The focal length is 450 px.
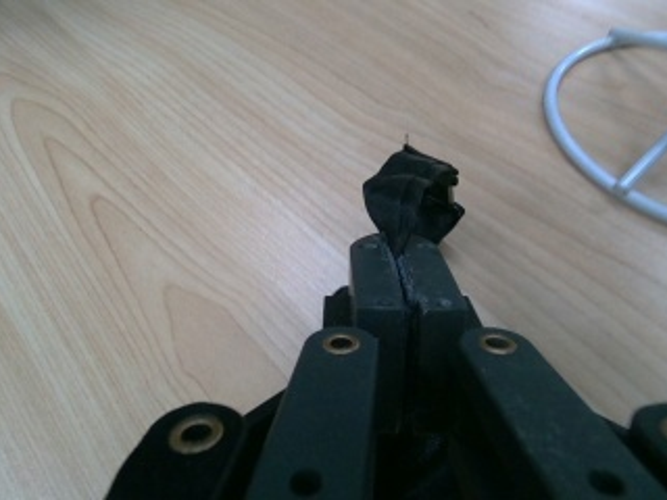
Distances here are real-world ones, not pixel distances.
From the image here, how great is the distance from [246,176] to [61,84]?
123 mm

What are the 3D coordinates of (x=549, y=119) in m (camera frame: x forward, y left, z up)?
(0.198, -0.097, 0.058)

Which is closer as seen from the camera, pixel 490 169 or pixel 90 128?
pixel 490 169

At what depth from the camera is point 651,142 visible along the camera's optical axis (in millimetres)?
191

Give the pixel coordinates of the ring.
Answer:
[645, 157]

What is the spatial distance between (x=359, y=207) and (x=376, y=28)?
0.130m

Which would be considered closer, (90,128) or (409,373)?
(409,373)

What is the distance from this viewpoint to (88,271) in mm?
169

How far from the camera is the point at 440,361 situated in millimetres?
81

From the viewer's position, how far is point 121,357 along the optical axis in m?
0.149

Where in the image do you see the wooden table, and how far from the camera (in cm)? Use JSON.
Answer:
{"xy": [124, 157], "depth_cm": 20.2}

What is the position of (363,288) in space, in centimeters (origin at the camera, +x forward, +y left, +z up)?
(8.8, -0.6, -0.7)

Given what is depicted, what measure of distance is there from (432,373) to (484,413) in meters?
0.020

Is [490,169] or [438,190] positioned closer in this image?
[438,190]

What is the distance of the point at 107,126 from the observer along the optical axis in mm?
215

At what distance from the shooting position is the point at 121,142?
0.207m

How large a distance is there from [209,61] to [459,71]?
0.130m

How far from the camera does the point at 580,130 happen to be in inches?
7.76

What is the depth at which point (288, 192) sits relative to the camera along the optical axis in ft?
0.607
